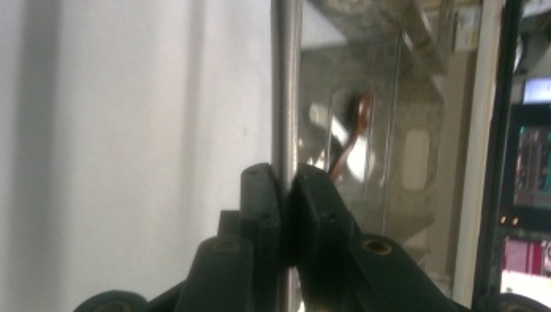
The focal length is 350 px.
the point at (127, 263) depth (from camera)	6 inches
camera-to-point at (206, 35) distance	7 inches
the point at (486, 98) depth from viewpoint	52 inches
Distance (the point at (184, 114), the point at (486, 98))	56 inches
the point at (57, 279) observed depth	5 inches
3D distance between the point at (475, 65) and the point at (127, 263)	59 inches
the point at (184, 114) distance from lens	7 inches
